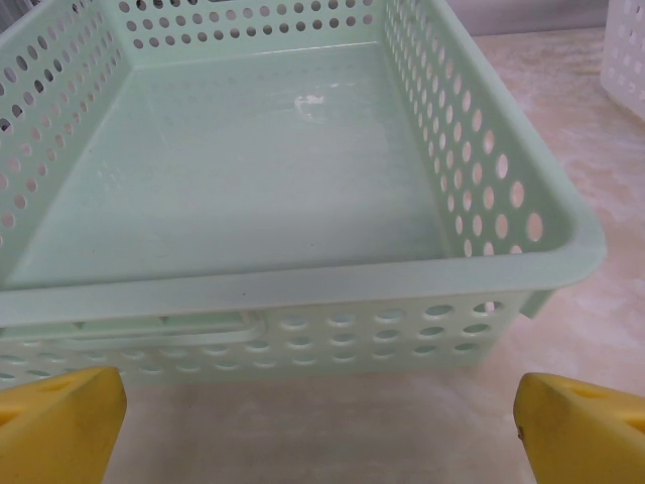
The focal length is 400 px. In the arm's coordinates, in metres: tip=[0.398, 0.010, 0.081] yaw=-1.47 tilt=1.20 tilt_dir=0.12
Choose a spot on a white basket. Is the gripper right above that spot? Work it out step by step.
White basket: pixel (623, 70)
Going straight down, the gripper lands at: (328, 466)
Error right in the image ≈ 0.197 m
Error up in the image ≈ 0.220 m
Image right, in the arm's axes = (cos(yaw), sin(yaw)) = (cos(-1.47), sin(-1.47)) = (0.101, -0.995)
Image up, in the arm's axes = (-sin(yaw), cos(yaw)) = (0.995, 0.101)
Move = error right × image right + error up × image up = 0.197 × (0.101, -0.995) + 0.220 × (0.995, 0.101) = (0.239, -0.174) m
Target = tip + move = (0.398, 0.010) + (0.239, -0.174) = (0.637, -0.164) m
Distance to move = √(0.239² + (-0.174)²) = 0.296 m
Lined up (within 0.02 m)? 0.296 ≥ 0.02, so no
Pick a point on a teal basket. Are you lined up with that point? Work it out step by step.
Teal basket: pixel (267, 189)
Going straight down, the gripper lands at: (328, 466)
Error right in the image ≈ -0.034 m
Error up in the image ≈ 0.152 m
Image right, in the arm's axes = (cos(yaw), sin(yaw)) = (cos(-1.47), sin(-1.47)) = (0.101, -0.995)
Image up, in the arm's axes = (-sin(yaw), cos(yaw)) = (0.995, 0.101)
Move = error right × image right + error up × image up = -0.034 × (0.101, -0.995) + 0.152 × (0.995, 0.101) = (0.148, 0.049) m
Target = tip + move = (0.398, 0.010) + (0.148, 0.049) = (0.546, 0.059) m
Distance to move = √(0.148² + 0.049²) = 0.156 m
Lined up (within 0.02 m)? 0.156 ≥ 0.02, so no
